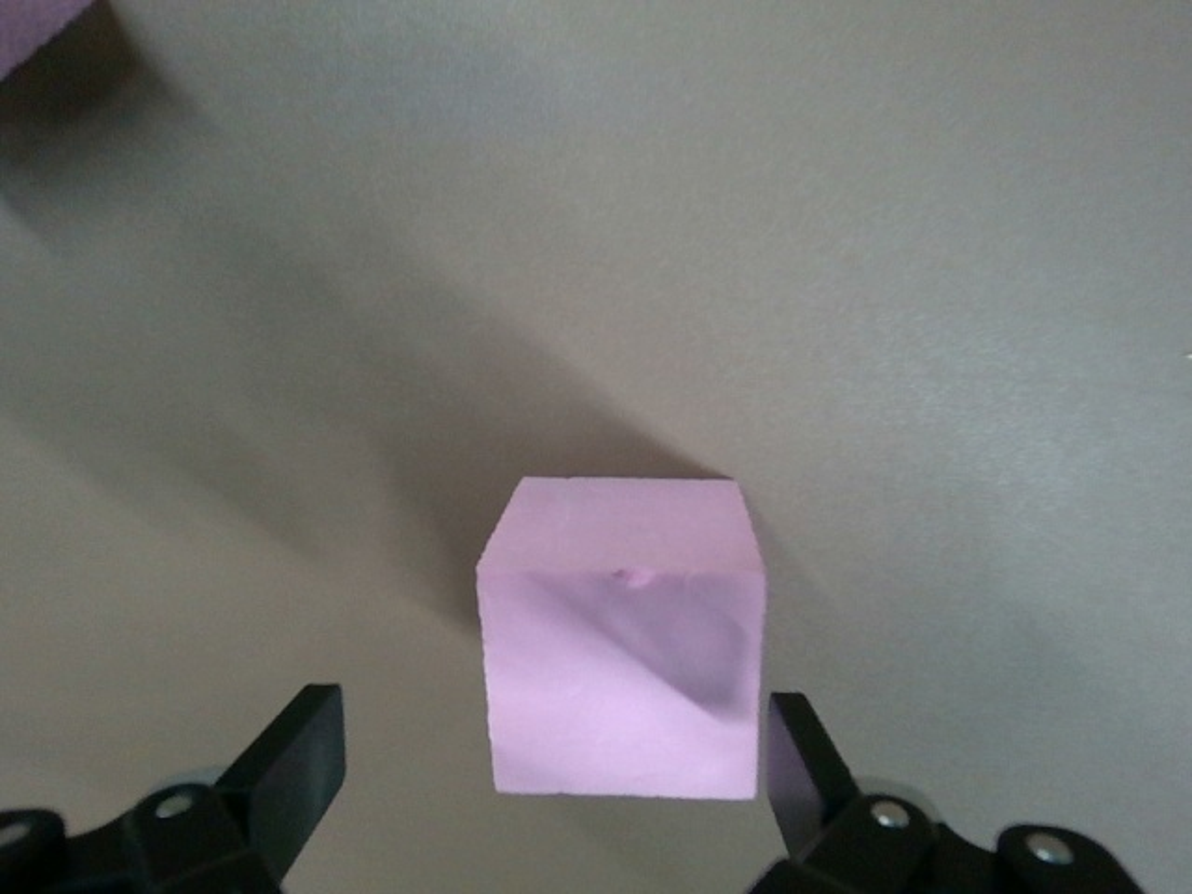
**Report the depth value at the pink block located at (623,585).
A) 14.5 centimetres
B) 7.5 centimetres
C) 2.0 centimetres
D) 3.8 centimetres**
A

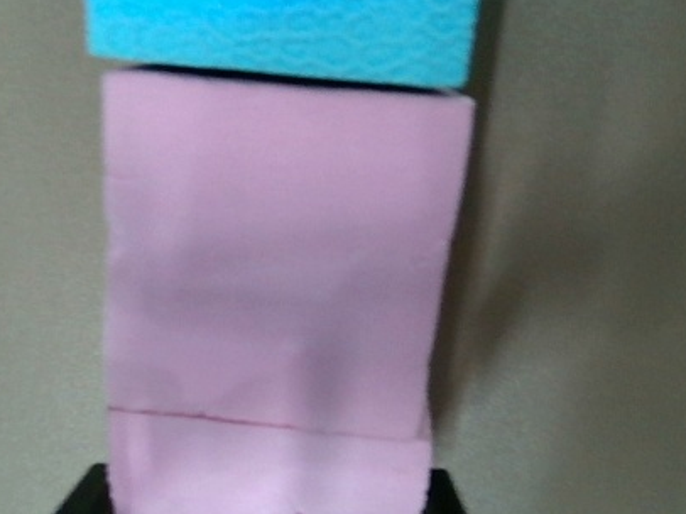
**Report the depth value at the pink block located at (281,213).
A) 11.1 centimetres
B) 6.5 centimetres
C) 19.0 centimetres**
A

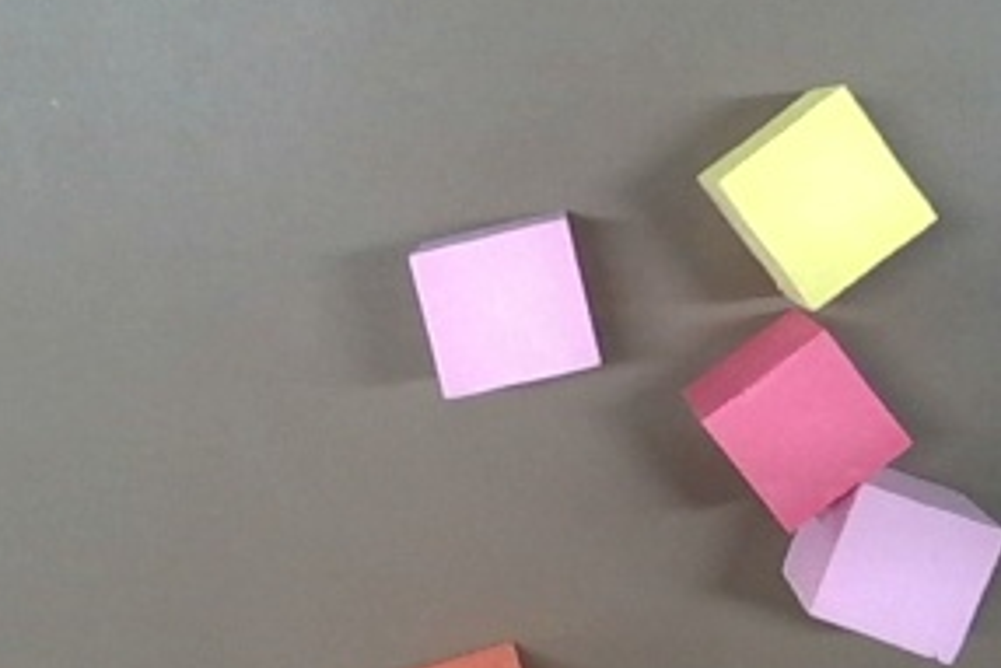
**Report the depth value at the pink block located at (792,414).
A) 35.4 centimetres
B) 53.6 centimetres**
B

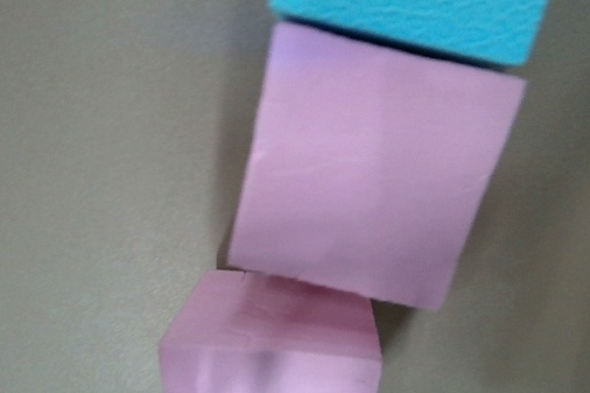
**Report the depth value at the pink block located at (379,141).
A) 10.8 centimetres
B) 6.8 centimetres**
A

